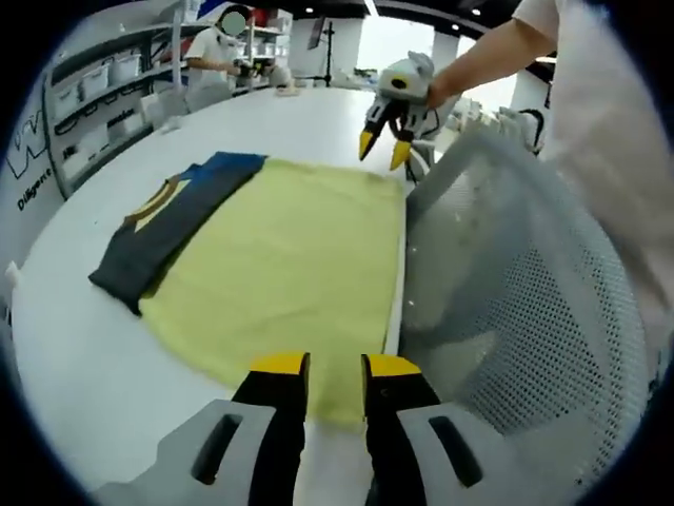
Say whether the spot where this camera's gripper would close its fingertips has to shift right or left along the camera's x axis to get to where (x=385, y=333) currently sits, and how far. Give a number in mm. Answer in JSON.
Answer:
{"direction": "right", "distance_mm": 42}

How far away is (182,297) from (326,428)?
0.592ft

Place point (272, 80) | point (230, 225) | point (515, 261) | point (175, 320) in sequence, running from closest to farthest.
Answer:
point (515, 261)
point (175, 320)
point (230, 225)
point (272, 80)

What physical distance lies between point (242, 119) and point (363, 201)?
0.67 metres

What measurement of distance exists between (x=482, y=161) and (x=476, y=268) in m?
0.14

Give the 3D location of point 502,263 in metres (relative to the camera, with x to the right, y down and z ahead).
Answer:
(0.125, 0.008, 0.140)

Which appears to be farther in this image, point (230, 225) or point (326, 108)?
point (326, 108)

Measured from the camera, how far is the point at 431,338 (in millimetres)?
164

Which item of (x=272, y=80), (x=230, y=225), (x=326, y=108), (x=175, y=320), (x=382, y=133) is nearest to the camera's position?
(x=175, y=320)

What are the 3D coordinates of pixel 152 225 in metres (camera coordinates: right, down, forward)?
(-0.286, -0.041, 0.246)

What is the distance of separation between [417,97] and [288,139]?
1.080 feet

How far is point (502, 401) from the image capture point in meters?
0.08

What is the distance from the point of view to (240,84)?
240.2 cm

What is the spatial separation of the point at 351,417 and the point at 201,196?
35.3 centimetres

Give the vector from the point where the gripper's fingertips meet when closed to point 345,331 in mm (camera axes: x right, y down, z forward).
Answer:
(7, 17, 60)

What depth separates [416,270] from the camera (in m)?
0.24

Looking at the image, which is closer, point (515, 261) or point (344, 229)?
point (515, 261)

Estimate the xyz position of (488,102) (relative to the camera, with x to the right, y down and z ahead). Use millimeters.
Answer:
(3295, -3356, 3346)

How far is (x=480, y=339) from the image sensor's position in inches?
4.82

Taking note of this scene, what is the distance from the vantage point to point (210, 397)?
12.7 centimetres

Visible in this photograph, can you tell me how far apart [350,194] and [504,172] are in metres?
0.22

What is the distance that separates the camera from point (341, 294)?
0.688ft

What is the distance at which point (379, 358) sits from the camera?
10.0cm

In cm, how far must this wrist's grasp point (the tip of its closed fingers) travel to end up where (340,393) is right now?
6.2

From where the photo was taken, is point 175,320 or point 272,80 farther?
point 272,80

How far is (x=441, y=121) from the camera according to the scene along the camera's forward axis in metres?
0.80

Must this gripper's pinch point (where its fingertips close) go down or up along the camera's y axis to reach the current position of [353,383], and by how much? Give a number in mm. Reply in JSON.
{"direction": "down", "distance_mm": 52}
